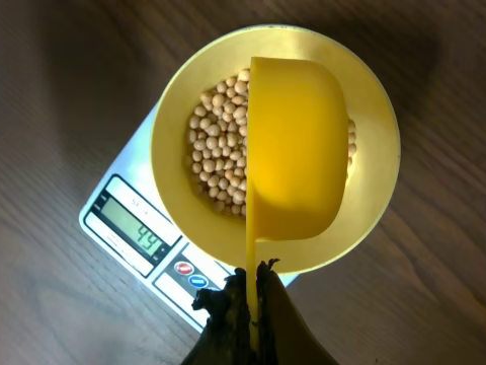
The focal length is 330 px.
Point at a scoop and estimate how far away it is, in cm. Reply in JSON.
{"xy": [297, 101], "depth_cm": 10.0}
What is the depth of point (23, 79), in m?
0.257
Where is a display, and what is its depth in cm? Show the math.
Location: (130, 226)
Edge pixels: (105, 203), (156, 249)
Size in pixels = √((156 - 105)² + (249 - 203)²) = 69 px
Physical size ≈ 5.2 cm
Distance = focal length · physical size / size in pixels = 330 · 5.2 / 69 = 24.9 cm
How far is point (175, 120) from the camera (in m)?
0.172
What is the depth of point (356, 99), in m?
0.166
